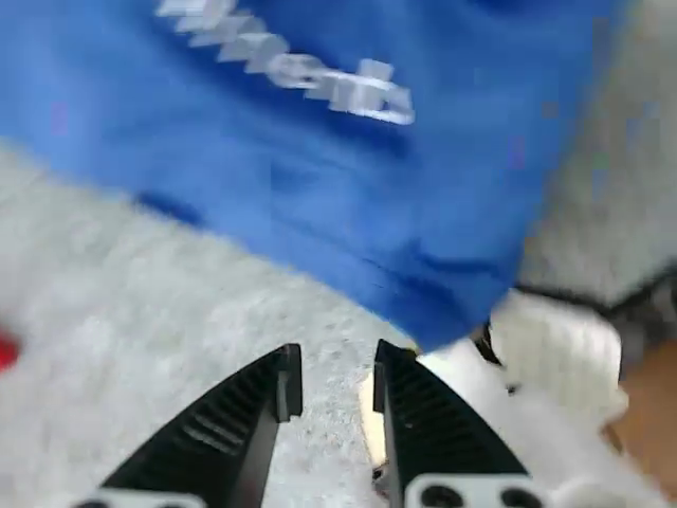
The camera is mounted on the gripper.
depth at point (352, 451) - 9.7 in.
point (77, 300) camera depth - 7.5 in.
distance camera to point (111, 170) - 6.6 in.
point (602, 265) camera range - 8.1 in.
